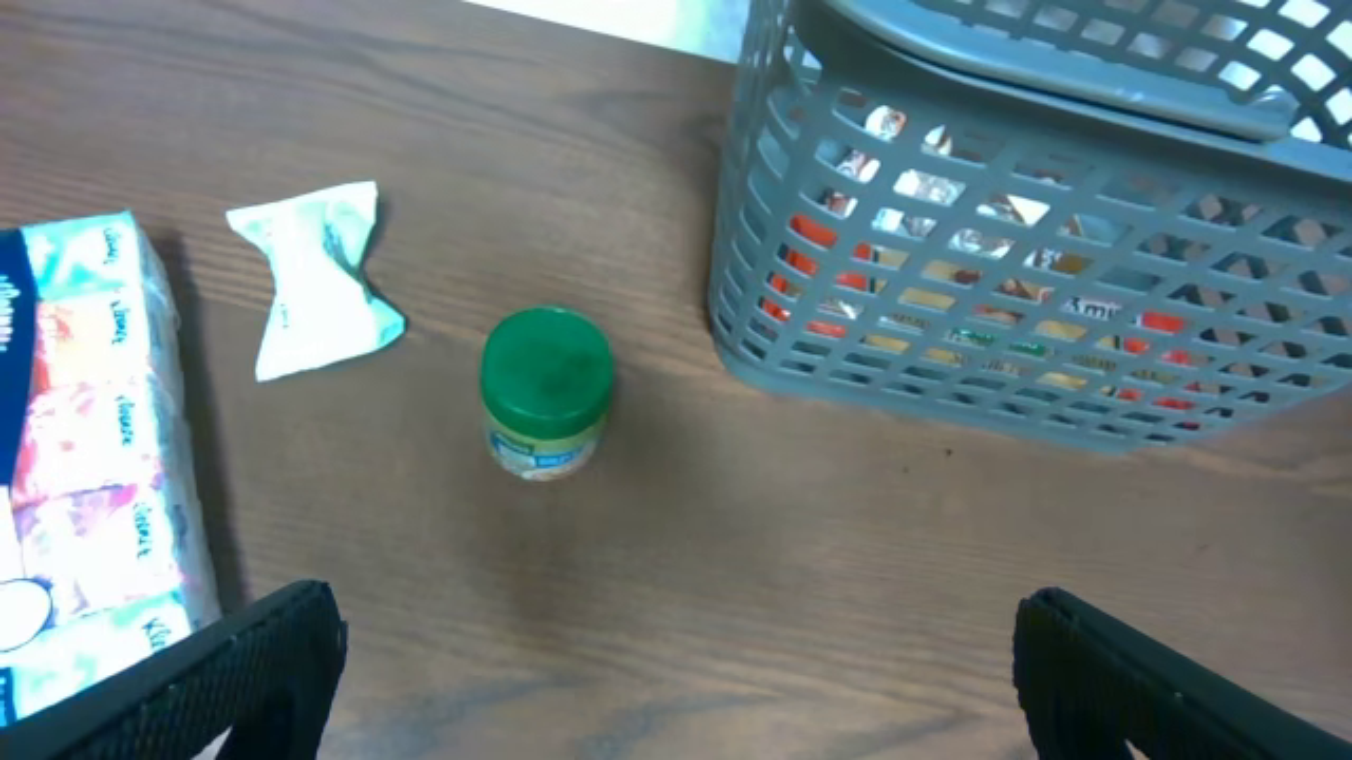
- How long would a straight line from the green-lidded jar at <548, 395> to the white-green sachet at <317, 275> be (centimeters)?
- Around 15.8 centimeters, point to point.
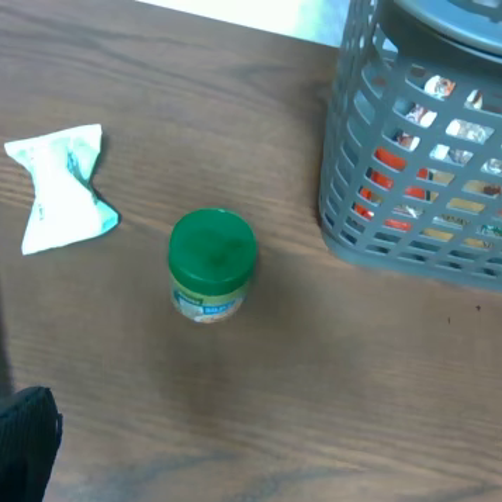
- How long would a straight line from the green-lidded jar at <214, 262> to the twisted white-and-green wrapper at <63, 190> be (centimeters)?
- Around 15.4 centimeters, point to point.
